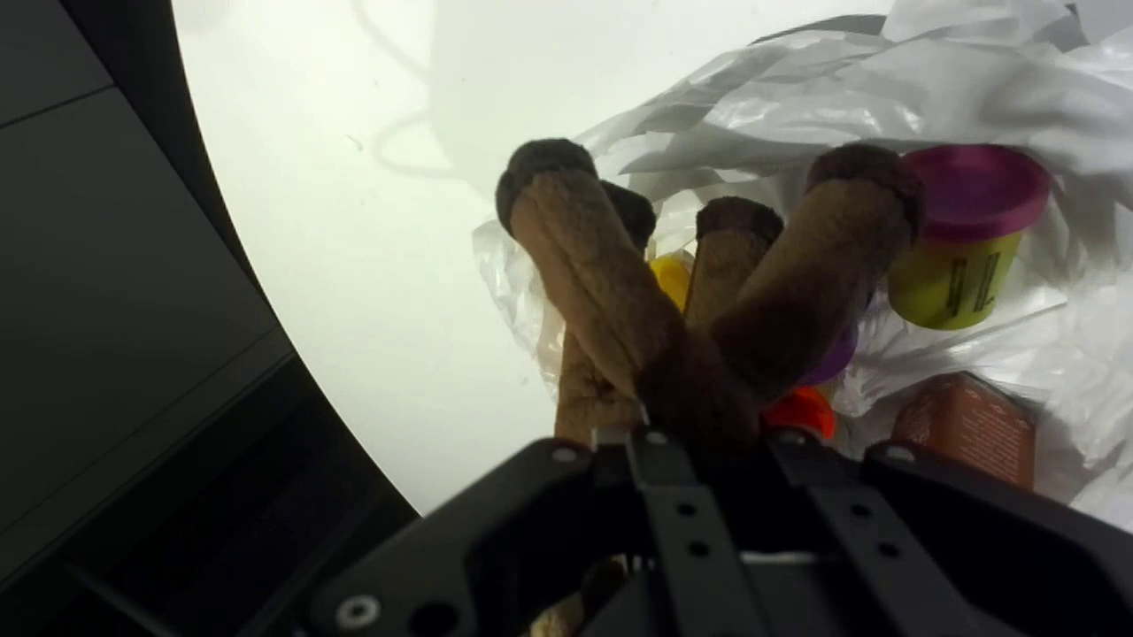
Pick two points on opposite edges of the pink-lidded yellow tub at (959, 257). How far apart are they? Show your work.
True size ≈ 6.9 cm
Edge pixels: (956, 330), (980, 144)
Apparent size = √((980 - 956)² + (330 - 144)²) = 188 px
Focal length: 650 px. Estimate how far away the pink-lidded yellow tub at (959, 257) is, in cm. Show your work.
Depth = focal length · true size / apparent size = 650 · 6.9 / 188 = 23.9 cm
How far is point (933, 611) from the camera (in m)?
0.075
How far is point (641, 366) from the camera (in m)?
0.148
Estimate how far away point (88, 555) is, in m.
1.579
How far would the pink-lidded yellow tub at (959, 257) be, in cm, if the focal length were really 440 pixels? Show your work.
Depth = focal length · true size / apparent size = 440 · 6.9 / 188 = 16.1 cm
